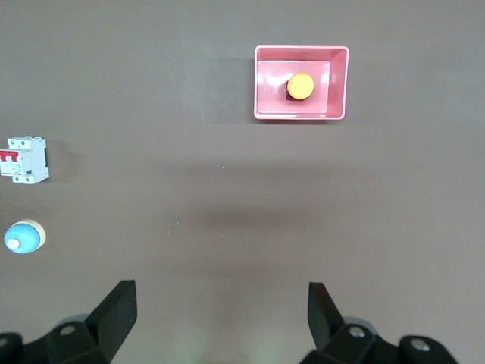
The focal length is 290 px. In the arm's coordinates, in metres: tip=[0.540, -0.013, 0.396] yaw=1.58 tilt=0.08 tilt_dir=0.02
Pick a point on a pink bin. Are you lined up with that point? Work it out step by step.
Pink bin: at (276, 62)
Going straight down, the gripper lands at: (236, 173)
Error right in the picture ≈ 0.074 m
Error up in the picture ≈ 0.195 m
Picture right, in the arm's axes = (cos(yaw), sin(yaw)) = (cos(1.58), sin(1.58)) = (-0.009, 1.000)
Picture up, in the arm's axes = (-sin(yaw), cos(yaw)) = (-1.000, -0.009)
Move = error right × picture right + error up × picture up = 0.074 × (-0.009, 1.000) + 0.195 × (-1.000, -0.009) = (-0.196, 0.072) m
New position = tip + move = (0.540, -0.013) + (-0.196, 0.072) = (0.344, 0.059) m
Distance to move = √((-0.196)² + 0.072²) = 0.209 m
Lined up (within 0.02 m)? 0.209 ≥ 0.02, so no
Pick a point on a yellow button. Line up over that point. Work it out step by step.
Yellow button: at (300, 85)
Going straight down, the gripper lands at: (236, 173)
Error right in the picture ≈ 0.101 m
Error up in the picture ≈ 0.148 m
Picture right, in the arm's axes = (cos(yaw), sin(yaw)) = (cos(1.58), sin(1.58)) = (-0.009, 1.000)
Picture up, in the arm's axes = (-sin(yaw), cos(yaw)) = (-1.000, -0.009)
Move = error right × picture right + error up × picture up = 0.101 × (-0.009, 1.000) + 0.148 × (-1.000, -0.009) = (-0.149, 0.100) m
New position = tip + move = (0.540, -0.013) + (-0.149, 0.100) = (0.391, 0.087) m
Distance to move = √((-0.149)² + 0.100²) = 0.179 m
Already lined up (within 0.02 m)? 0.179 ≥ 0.02, so no
